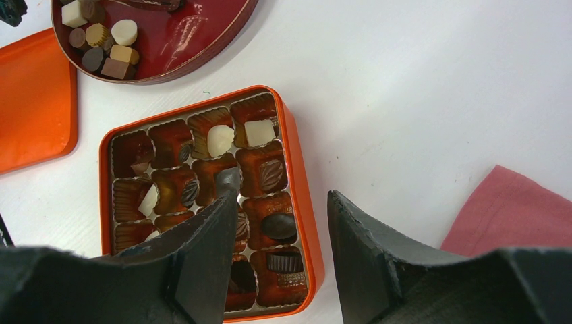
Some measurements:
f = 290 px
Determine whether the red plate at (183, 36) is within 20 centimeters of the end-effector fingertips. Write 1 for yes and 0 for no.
0

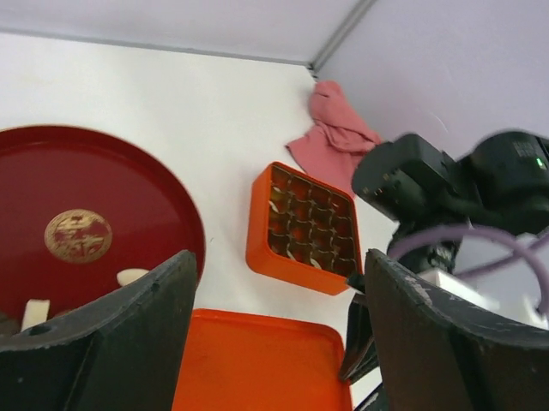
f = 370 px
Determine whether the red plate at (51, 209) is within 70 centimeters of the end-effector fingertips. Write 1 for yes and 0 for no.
1

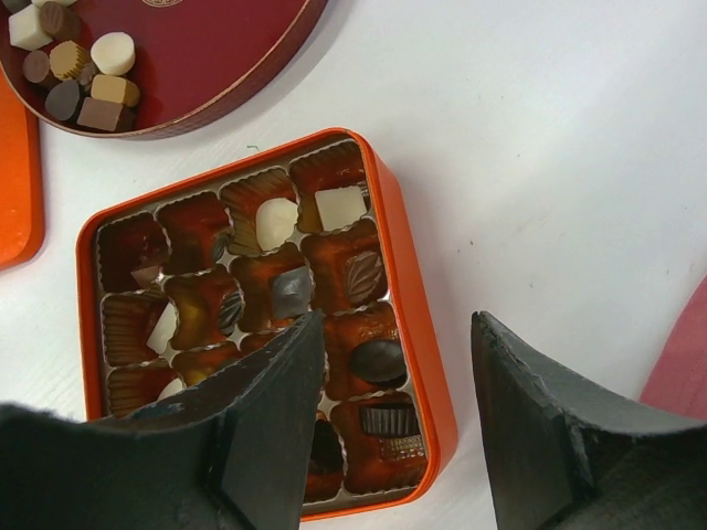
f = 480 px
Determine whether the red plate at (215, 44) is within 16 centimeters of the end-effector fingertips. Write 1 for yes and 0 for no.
0

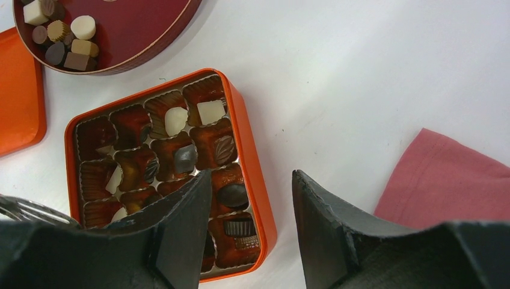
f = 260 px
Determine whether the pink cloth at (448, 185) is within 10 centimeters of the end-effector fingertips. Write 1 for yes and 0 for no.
0

